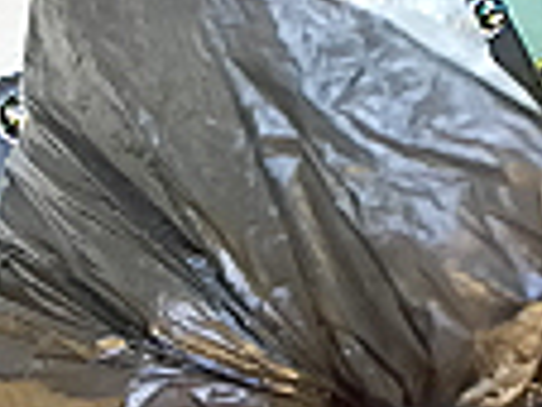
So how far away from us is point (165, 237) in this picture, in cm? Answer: 15.5 cm
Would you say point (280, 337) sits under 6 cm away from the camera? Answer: nope
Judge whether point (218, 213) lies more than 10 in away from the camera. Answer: nope
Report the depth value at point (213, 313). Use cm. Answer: 14.4 cm
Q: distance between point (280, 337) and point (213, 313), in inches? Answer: 0.9 in
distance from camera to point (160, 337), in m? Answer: 0.145 m
